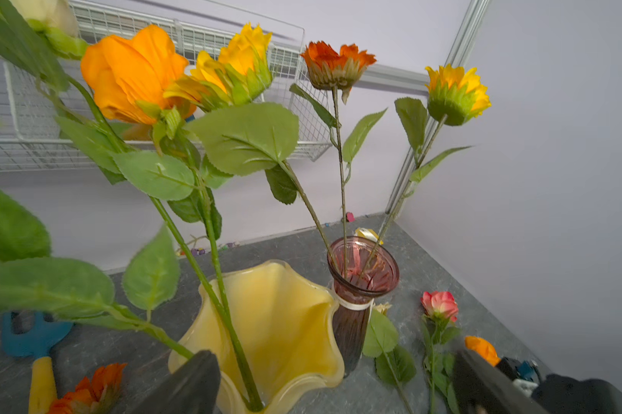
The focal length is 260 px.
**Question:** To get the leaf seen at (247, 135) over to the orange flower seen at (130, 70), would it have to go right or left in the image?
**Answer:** left

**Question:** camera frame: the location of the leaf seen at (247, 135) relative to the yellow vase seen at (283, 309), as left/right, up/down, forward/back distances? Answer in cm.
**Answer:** 2 left, 16 up, 7 back

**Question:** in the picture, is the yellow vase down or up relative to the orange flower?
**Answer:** down

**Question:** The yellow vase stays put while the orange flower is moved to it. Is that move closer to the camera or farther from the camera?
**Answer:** farther

